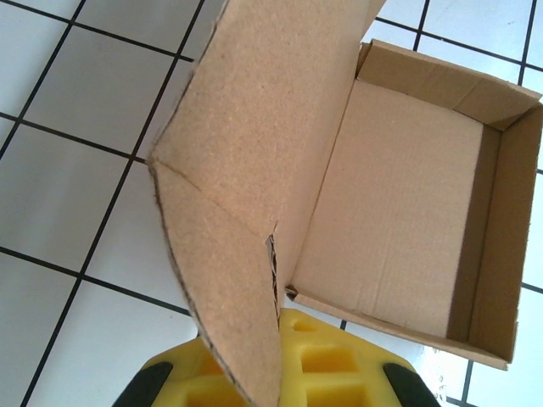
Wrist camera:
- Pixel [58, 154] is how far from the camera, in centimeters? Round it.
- 27 centimeters
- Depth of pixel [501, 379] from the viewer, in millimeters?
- 249 millimeters
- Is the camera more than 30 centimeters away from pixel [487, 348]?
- no
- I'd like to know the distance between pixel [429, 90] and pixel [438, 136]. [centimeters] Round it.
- 4 centimeters
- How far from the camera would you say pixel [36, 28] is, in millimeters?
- 293 millimeters
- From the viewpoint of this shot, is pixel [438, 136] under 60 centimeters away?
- yes
